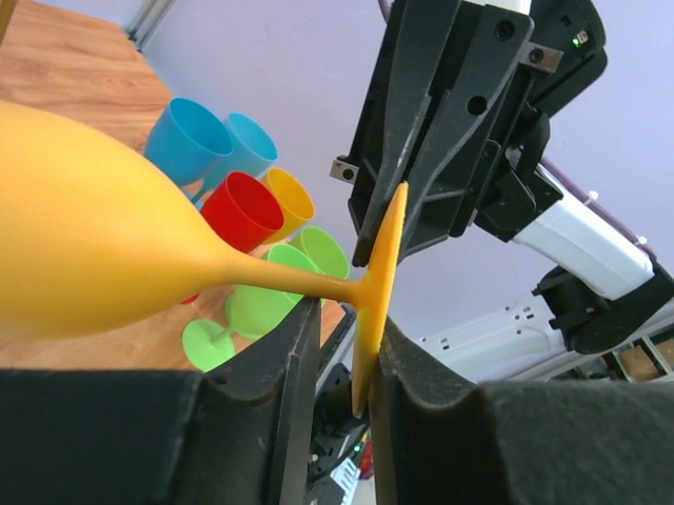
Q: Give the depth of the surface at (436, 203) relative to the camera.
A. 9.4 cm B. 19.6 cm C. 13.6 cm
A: B
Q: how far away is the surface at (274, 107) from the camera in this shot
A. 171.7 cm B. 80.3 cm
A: B
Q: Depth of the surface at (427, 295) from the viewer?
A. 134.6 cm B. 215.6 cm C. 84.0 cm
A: C
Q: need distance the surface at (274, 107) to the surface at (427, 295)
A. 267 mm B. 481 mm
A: B
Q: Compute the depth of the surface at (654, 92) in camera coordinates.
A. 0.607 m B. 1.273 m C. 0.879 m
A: A
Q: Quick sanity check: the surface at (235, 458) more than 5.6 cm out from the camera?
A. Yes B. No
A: B
